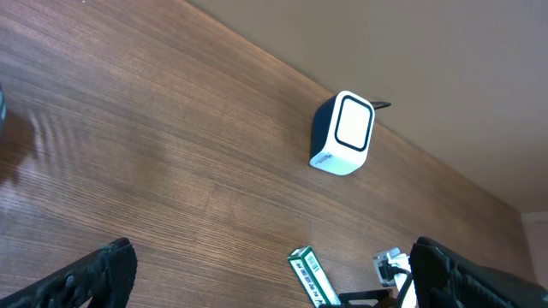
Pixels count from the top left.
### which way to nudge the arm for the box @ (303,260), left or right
right

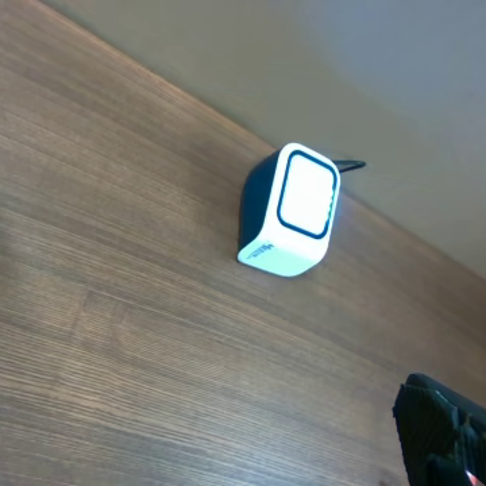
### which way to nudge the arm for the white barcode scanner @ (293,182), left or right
right

